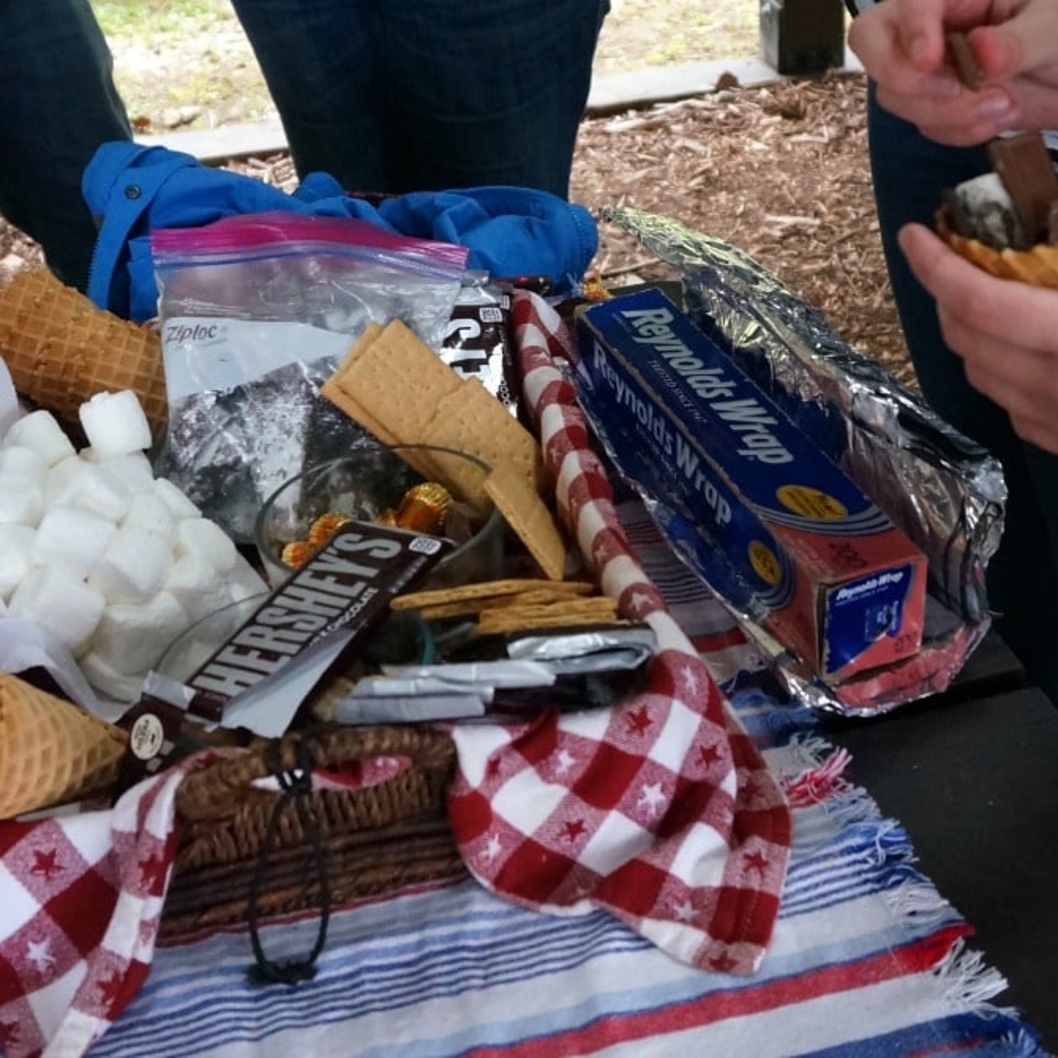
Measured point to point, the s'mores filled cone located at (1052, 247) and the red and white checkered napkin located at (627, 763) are 0.29 m apart.
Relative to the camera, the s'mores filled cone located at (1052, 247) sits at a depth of 0.72 m.
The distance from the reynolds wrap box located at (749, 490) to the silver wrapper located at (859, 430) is 0.08 m.
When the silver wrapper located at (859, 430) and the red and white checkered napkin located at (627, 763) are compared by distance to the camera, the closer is the red and white checkered napkin.
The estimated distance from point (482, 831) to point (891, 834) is 0.19 m.
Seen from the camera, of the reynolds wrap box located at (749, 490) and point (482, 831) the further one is the reynolds wrap box located at (749, 490).
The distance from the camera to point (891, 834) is 0.85 m.
